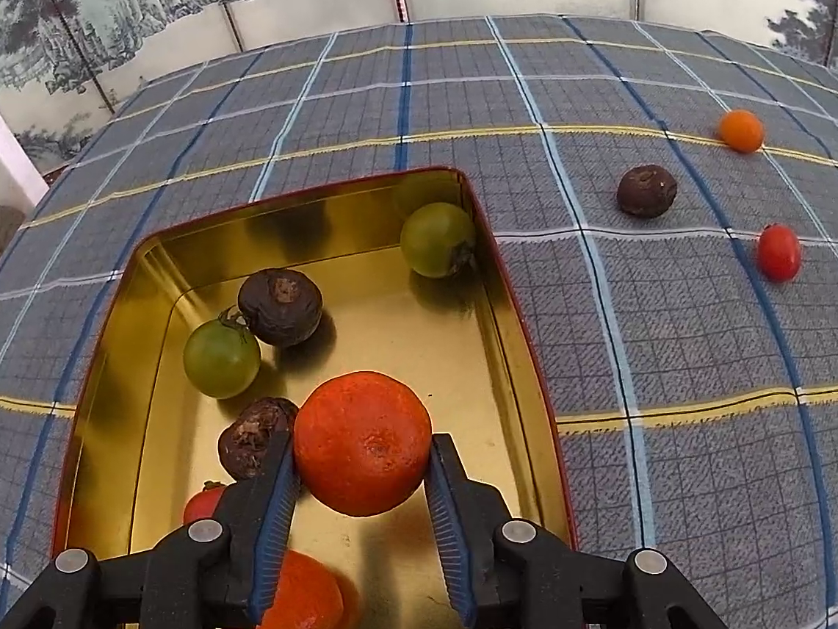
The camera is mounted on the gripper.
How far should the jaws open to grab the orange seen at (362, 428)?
The span of the orange seen at (362, 428) from edge to edge is 3.4 centimetres.
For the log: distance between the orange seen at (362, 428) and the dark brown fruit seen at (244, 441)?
Between the orange seen at (362, 428) and the dark brown fruit seen at (244, 441), the distance is 7.6 centimetres.
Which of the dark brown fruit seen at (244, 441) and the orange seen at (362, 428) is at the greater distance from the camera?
Checking the dark brown fruit seen at (244, 441) against the orange seen at (362, 428), the farther from the camera turns out to be the dark brown fruit.
